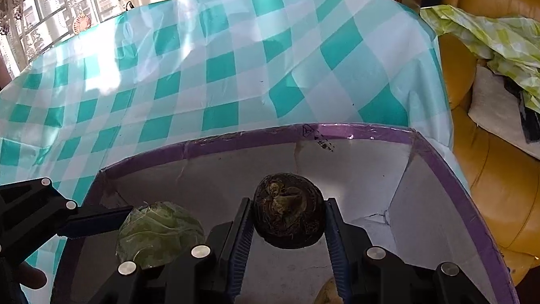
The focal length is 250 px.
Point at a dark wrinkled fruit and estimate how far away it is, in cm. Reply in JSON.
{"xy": [287, 203], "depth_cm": 10.7}
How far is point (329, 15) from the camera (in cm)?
31.4
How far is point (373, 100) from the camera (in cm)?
24.5
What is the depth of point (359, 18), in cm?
25.1
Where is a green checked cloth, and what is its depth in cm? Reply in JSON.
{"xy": [277, 52], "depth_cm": 39.0}
